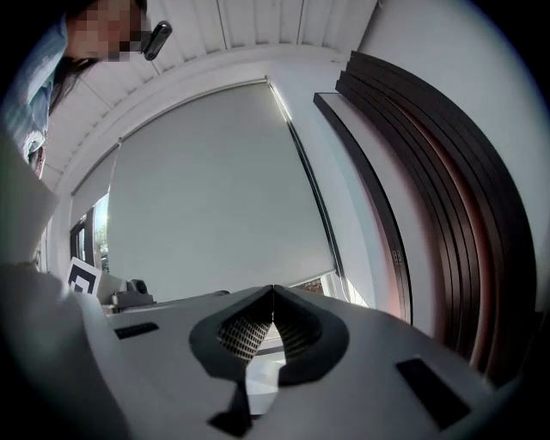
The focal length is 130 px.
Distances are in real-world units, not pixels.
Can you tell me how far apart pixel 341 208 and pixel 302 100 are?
2.247ft

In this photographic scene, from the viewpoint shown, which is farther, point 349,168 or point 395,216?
point 349,168

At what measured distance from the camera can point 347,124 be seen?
468 mm

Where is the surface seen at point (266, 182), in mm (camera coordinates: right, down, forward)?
(-52, -232, 786)

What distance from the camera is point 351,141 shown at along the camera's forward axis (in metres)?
0.47

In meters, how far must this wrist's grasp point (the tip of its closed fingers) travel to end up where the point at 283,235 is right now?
0.64

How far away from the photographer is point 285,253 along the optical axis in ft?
2.39

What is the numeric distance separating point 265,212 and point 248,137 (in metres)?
0.58

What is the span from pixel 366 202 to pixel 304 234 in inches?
14.95

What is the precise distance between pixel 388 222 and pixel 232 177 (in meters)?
0.84

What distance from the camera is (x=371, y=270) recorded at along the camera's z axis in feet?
1.47

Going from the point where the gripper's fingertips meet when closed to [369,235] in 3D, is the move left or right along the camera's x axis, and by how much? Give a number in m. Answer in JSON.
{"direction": "right", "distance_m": 0.395}

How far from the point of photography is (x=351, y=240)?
577mm

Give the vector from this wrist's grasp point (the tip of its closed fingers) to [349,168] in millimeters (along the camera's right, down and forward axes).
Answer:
(336, -281, 403)

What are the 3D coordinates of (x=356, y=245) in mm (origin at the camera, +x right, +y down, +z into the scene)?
(375, 117, 540)

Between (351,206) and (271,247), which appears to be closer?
(351,206)

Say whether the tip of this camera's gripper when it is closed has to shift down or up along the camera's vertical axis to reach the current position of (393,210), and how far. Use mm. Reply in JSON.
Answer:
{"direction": "up", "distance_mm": 88}

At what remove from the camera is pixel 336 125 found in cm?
51.7

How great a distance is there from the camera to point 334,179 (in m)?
0.60

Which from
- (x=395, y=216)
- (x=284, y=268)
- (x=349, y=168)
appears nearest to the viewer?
(x=395, y=216)

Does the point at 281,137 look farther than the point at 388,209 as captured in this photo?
Yes

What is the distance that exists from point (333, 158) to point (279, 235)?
49.1 centimetres

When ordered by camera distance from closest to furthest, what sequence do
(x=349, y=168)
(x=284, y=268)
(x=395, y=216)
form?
(x=395, y=216), (x=349, y=168), (x=284, y=268)

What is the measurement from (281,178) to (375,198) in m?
0.54

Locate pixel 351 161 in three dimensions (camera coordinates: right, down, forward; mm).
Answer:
(344, -260, 505)

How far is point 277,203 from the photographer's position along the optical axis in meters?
0.77

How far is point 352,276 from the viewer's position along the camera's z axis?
0.61 m
